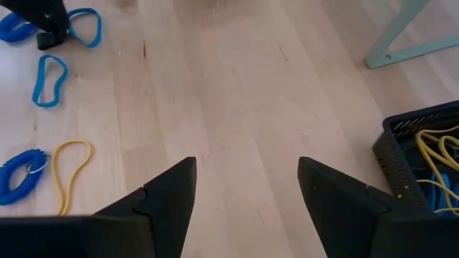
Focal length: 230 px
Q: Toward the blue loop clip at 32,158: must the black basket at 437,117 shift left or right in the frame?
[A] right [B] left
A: [B]
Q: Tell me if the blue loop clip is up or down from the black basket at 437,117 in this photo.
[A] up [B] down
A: [B]
